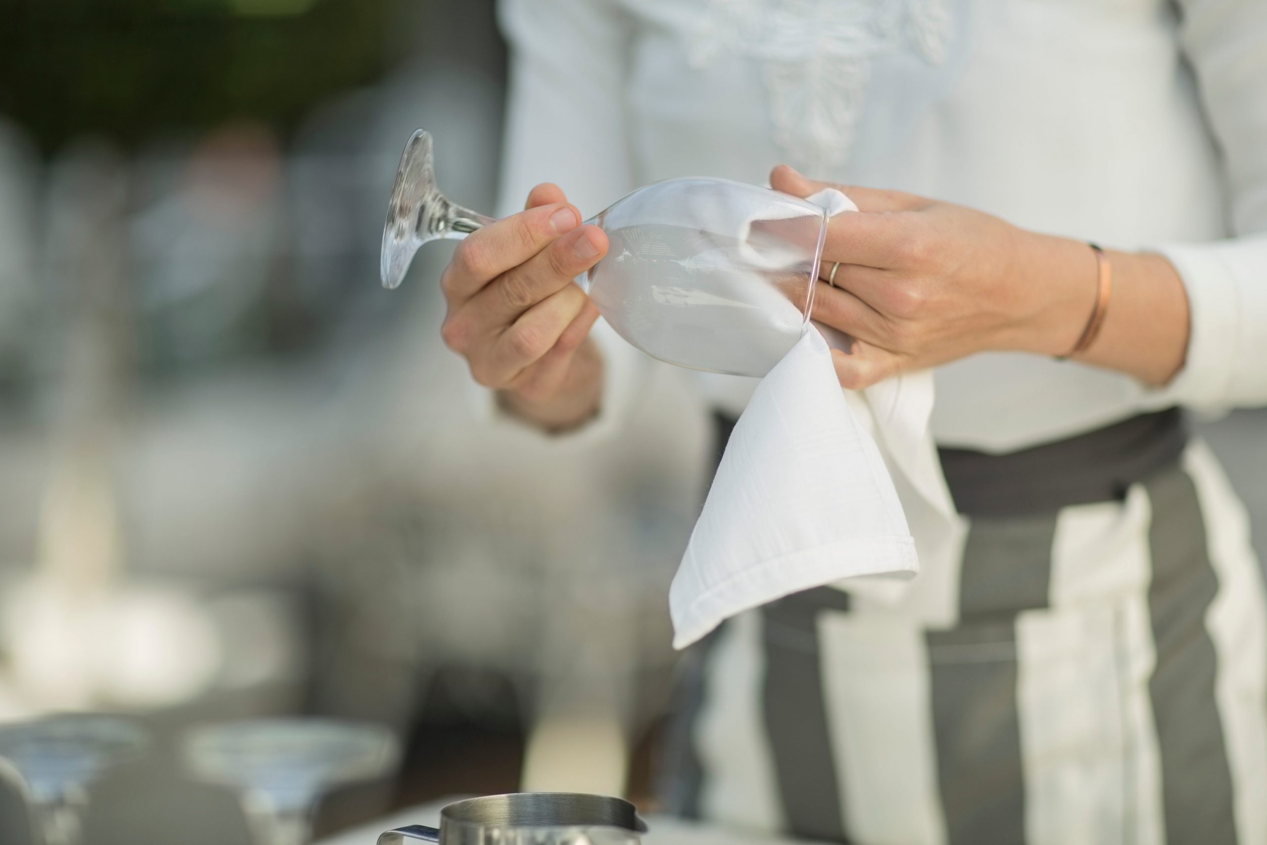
what's the real distance the white linen napkin seen at x=813, y=490 to the wine glass seen at x=663, y=263
No need to be exact.
13 centimeters
How wide is the wine glass seen at x=663, y=263 from the gripper's point of view? No need to be exact.
8 centimeters
The white cuff seen at x=1204, y=329 is how far from the dark waistband seen at x=1054, y=465? No need to be exact.
16 centimeters
Report the longest visible dimension of the wine glass seen at x=663, y=263. No need to be exact.
19 centimeters
Which has the larger depth value, the white linen napkin seen at x=813, y=490 or the dark waistband seen at x=1054, y=465?
the dark waistband
